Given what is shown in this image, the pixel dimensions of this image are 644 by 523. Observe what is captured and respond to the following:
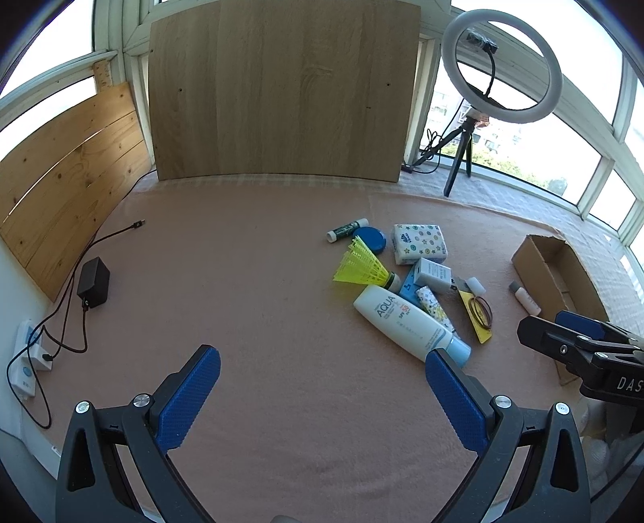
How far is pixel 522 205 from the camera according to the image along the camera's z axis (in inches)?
20.69

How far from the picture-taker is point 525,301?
0.959 ft

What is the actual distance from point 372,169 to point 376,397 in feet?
1.382

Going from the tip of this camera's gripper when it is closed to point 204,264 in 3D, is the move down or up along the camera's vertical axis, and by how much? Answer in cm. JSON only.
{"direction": "up", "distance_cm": 4.9}

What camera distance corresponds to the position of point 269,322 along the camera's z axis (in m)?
0.271

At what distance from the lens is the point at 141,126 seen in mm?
423

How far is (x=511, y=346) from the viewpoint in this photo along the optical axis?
0.850 feet

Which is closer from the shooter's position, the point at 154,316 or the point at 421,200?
the point at 154,316

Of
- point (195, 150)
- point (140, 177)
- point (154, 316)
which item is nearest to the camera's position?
point (154, 316)

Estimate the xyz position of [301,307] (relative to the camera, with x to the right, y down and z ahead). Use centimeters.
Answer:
(-2.6, 3.8, 28.6)

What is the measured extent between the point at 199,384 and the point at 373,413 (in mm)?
186

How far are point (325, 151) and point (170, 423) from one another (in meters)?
0.488

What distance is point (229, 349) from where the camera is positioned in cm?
24.6

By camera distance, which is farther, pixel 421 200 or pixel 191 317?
pixel 421 200

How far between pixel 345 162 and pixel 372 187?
0.074 meters

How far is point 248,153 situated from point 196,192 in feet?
0.434

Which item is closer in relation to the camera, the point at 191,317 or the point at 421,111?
the point at 191,317

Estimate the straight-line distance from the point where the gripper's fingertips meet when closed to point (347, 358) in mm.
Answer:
133

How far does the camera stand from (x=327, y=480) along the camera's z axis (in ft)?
0.554

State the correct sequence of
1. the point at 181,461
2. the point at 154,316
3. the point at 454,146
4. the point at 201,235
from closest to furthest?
1. the point at 181,461
2. the point at 154,316
3. the point at 201,235
4. the point at 454,146

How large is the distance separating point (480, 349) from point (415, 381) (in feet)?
0.345

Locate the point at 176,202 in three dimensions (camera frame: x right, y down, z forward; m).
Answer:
(-0.287, -0.142, 0.408)

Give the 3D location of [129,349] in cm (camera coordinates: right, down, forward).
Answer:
(-23.9, 9.2, 22.5)

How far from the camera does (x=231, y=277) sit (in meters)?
0.306

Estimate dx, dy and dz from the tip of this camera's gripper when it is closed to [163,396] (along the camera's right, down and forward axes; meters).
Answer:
(-0.056, 0.008, -0.065)

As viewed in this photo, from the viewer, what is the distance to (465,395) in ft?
0.228

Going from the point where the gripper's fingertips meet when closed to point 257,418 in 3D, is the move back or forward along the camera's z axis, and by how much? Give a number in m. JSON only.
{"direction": "forward", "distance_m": 0.073}
